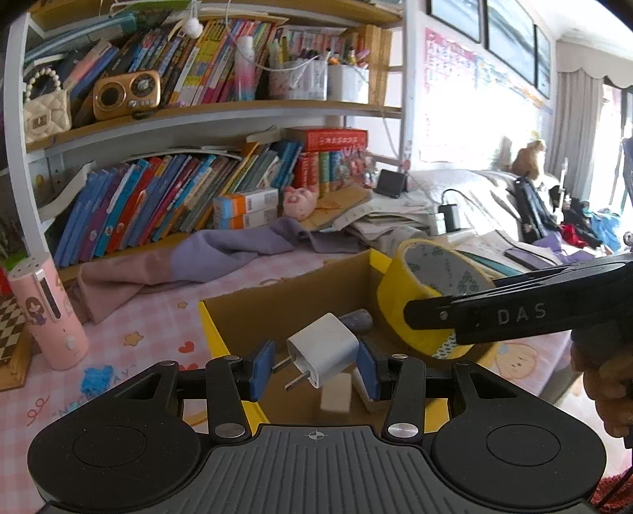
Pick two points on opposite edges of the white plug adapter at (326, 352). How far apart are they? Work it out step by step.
Real span ≈ 2.8 cm
Opposite edges: (307, 326), (340, 372)
Span in pixels = √((340 - 307)² + (372 - 326)²) = 57 px
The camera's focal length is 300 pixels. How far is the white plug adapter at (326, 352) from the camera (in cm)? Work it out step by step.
Depth = focal length · real span / span in pixels = 300 · 2.8 / 57 = 14.7 cm
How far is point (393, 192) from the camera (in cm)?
75.1
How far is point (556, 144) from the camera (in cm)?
232.2
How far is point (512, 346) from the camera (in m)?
0.39
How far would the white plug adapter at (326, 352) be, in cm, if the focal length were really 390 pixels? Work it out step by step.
Depth = focal length · real span / span in pixels = 390 · 2.8 / 57 = 19.2 cm
